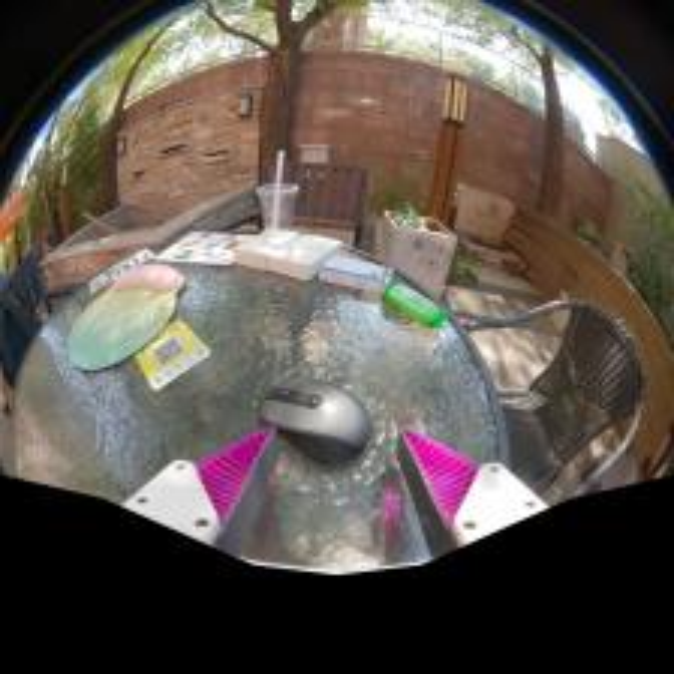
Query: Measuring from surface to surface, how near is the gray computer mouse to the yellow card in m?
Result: 0.099
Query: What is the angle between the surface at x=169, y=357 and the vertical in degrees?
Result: 89
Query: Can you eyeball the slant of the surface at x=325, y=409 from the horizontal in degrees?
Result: 6
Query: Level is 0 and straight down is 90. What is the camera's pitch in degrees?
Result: 41
